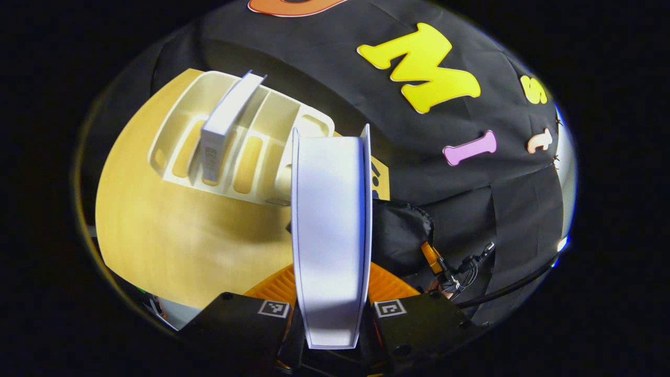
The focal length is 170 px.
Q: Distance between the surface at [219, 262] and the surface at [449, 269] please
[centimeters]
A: 55.9 cm
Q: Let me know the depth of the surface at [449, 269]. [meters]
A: 0.303 m
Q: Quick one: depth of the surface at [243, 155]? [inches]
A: 14.4 in
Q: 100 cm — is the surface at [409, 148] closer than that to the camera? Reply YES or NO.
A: YES
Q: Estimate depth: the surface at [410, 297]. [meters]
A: 0.068 m
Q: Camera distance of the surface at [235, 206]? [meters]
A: 0.336 m
